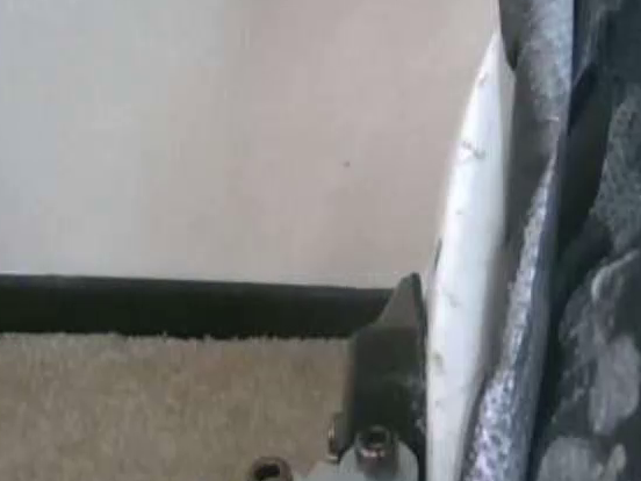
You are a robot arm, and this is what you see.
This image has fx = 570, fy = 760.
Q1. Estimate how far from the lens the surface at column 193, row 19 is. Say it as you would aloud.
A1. Seventeen inches.

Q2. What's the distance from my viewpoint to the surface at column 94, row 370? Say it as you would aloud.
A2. Twenty-two inches.

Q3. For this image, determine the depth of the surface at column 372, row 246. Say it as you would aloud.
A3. Twenty-two inches.

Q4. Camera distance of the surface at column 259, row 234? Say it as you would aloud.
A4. Twenty-two inches.

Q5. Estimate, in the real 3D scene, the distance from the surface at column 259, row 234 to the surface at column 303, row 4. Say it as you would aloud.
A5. Seven inches.

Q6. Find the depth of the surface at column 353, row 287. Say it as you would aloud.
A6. Twenty-three inches.

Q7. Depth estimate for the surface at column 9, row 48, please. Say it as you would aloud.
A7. Eighteen inches.

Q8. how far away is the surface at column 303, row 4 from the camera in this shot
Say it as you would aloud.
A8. Seventeen inches.

